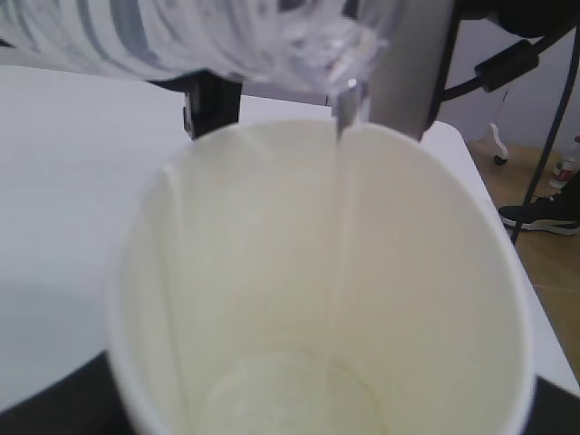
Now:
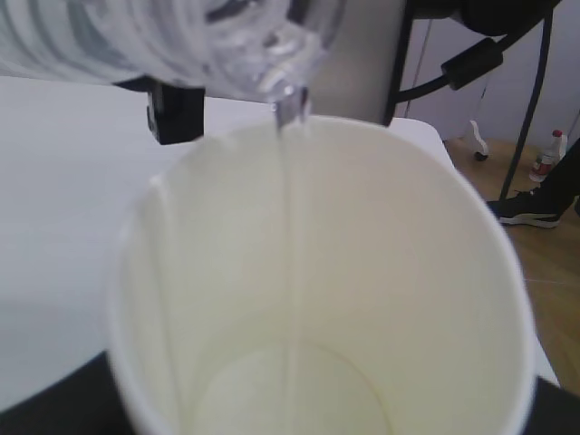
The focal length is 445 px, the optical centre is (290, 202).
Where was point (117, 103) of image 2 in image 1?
[141, 96]
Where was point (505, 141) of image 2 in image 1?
[525, 146]
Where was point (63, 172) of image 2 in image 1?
[89, 162]
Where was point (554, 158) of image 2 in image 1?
[575, 164]
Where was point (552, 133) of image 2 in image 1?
[574, 139]
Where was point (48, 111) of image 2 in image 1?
[74, 102]
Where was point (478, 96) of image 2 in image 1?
[499, 99]
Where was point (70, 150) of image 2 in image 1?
[95, 141]
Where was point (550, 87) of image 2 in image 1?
[574, 92]
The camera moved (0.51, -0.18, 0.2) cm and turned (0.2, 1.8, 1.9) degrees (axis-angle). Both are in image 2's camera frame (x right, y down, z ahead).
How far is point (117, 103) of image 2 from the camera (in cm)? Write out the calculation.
In image 1: (141, 96)
Lens distortion: small
Corrected for the turn = (141, 96) rotated by (-0.2, -1.8, -1.9) degrees = (122, 102)
Shift in x = 122 − 117 = 5 px, too small to triangulate
Depth by eye ≈ 50.9 cm
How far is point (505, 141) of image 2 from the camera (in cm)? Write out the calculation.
In image 1: (525, 146)
Lens distortion: small
Corrected for the turn = (525, 146) rotated by (-0.2, -1.8, -1.9) degrees = (505, 141)
Shift in x = 505 − 505 = 0 px, too small to triangulate
Depth by eye ≈ 240.3 cm
